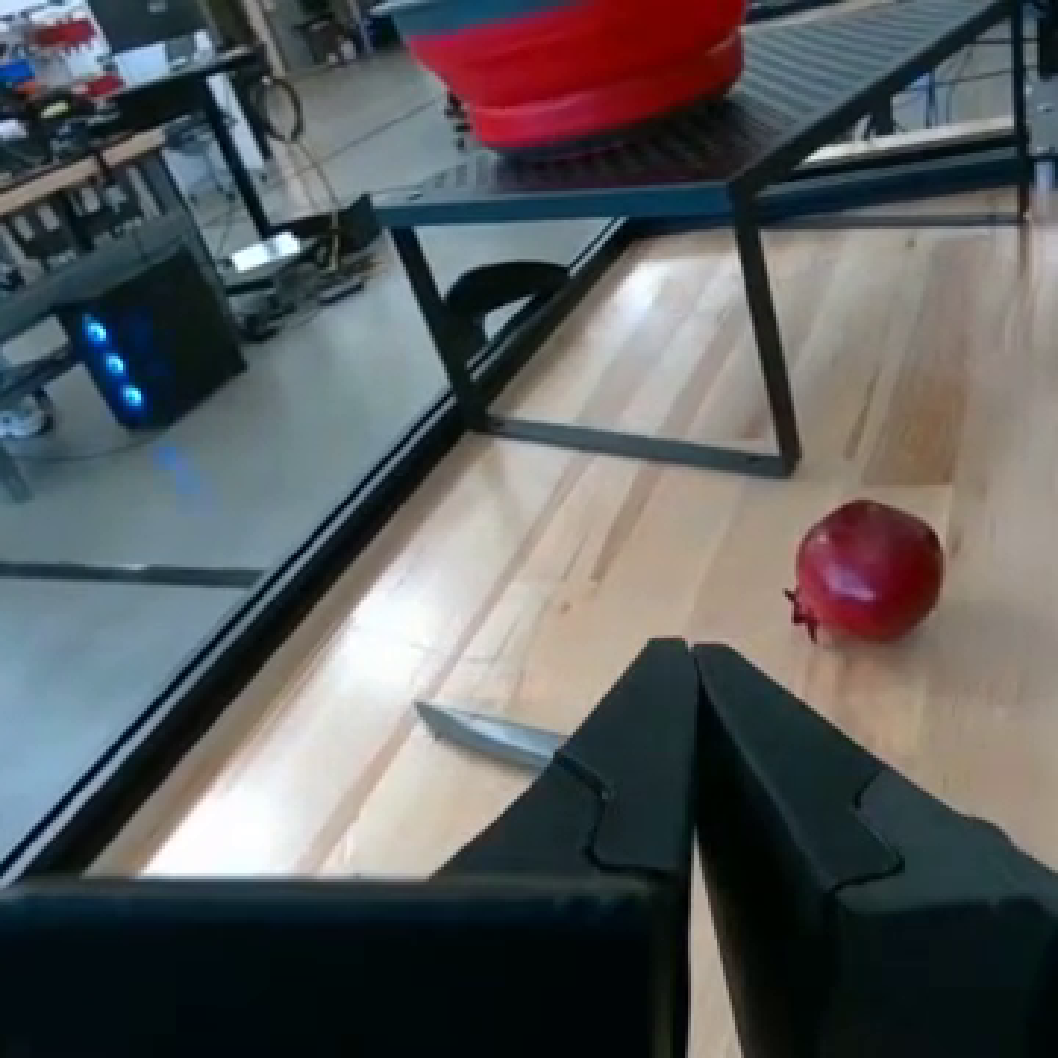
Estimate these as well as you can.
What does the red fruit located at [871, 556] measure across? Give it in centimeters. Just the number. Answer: 4.6
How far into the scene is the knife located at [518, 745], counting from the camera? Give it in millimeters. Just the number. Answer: 330
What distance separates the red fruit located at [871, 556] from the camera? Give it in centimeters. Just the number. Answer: 30.7
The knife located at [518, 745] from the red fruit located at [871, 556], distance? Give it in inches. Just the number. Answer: 5.3
